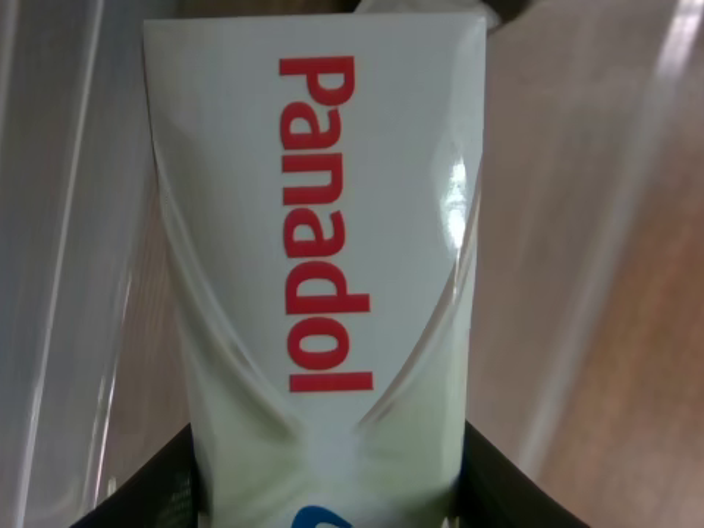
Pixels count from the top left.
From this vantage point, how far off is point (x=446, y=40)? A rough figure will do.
7 centimeters.

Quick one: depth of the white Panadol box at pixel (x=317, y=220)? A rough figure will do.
7 centimeters.

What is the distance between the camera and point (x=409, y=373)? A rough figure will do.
7 centimeters.

